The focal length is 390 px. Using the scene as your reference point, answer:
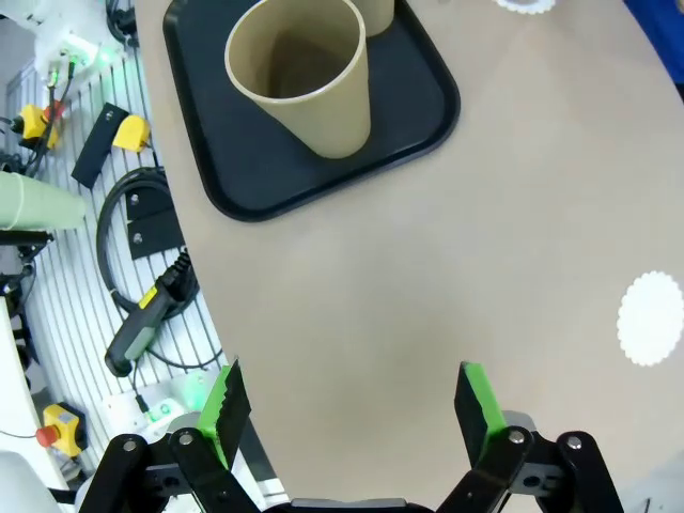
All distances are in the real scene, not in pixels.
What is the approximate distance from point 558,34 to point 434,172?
223mm

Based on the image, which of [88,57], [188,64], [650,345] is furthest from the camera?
[88,57]

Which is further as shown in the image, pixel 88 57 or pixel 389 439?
pixel 88 57

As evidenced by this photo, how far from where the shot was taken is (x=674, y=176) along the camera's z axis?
303 mm

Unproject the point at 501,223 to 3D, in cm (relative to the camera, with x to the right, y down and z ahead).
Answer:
(14.5, -4.0, 33.6)

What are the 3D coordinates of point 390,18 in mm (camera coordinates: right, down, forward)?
(47, -252, 335)

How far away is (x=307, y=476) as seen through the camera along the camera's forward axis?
0.367 meters

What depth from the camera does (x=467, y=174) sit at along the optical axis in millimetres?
340

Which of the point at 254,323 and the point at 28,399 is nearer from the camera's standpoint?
the point at 254,323

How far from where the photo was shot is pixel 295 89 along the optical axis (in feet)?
1.062

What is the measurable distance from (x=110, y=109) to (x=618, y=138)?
0.737 m

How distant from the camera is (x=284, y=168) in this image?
36.4 centimetres

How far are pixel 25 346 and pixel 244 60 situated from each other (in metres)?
0.773

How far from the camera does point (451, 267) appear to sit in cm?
34.3

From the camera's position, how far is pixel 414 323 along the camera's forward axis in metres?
0.349

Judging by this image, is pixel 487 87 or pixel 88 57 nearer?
pixel 487 87

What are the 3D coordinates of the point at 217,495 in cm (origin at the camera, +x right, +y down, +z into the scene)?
(-2.9, 5.2, 7.5)

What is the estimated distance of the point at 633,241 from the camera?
314 mm

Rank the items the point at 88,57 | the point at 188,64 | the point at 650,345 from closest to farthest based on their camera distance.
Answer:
the point at 650,345 < the point at 188,64 < the point at 88,57

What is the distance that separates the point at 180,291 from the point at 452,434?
0.400 meters

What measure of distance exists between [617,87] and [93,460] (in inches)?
39.91

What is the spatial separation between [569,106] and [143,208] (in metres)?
0.580

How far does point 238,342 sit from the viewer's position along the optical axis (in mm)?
375
